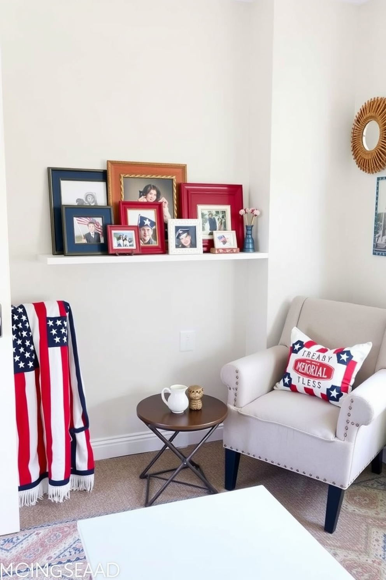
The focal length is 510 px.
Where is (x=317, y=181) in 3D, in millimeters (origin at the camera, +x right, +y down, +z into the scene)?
(751, -652, 3109)

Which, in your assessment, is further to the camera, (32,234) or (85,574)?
(32,234)

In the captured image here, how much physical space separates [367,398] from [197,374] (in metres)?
1.20

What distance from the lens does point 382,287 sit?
304 cm

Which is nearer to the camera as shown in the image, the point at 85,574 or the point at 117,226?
the point at 85,574

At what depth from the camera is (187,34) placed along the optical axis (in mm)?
2865

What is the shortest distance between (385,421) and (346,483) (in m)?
0.50

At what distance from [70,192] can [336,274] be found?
1710 mm

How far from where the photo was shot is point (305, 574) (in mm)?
1461

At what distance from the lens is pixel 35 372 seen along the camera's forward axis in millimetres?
2514

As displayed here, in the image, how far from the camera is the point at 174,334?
10.0ft

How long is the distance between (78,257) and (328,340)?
1.42 metres

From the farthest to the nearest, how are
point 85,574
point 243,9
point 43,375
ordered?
1. point 243,9
2. point 43,375
3. point 85,574

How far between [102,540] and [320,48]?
2785 millimetres

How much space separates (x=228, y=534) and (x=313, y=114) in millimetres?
2361

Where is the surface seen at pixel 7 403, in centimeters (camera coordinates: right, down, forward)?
(-79, 48, 221)

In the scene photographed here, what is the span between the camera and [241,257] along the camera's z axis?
2.91m

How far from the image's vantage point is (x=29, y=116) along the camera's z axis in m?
2.58

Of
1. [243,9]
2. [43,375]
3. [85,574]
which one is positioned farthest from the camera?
[243,9]

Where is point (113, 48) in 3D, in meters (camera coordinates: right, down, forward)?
(-0.42, -1.27, 2.71)

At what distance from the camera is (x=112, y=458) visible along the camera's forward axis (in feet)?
9.75

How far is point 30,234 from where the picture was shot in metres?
2.64

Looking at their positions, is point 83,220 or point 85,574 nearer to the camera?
point 85,574
